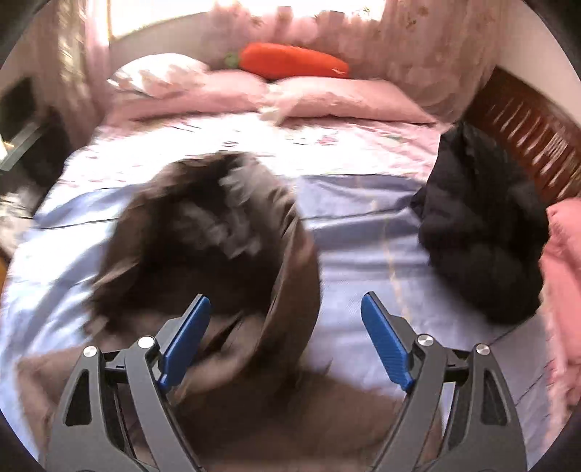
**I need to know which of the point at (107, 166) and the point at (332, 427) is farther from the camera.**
The point at (107, 166).

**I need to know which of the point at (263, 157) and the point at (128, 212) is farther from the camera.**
The point at (263, 157).

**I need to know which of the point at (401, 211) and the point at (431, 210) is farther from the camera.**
The point at (401, 211).

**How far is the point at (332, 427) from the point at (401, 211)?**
Approx. 0.349 m.

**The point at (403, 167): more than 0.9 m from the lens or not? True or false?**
False.

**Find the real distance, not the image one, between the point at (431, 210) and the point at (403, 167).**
Approx. 0.204 m.

